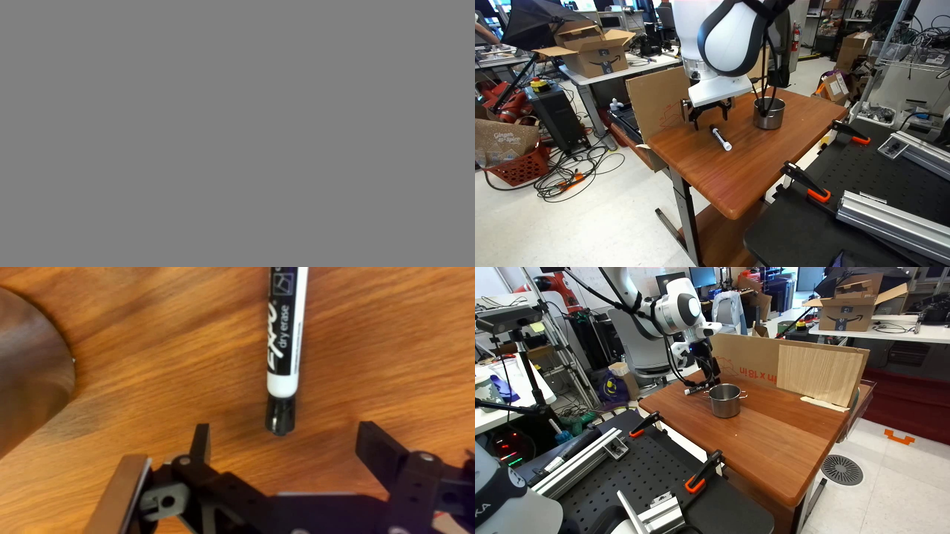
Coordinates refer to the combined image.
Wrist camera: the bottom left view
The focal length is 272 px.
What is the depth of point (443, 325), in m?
0.14
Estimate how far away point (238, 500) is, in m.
0.08
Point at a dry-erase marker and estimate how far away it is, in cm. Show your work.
Pixel: (284, 341)
Endpoints: (267, 349), (301, 352)
Span in pixels = sqrt((301 - 267)**2 + (352 - 349)**2) = 34 px
True span ~ 1.8 cm
Depth = focal length * true span / span in pixels = 272 * 1.8 / 34 = 14.4 cm
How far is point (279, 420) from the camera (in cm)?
16.5
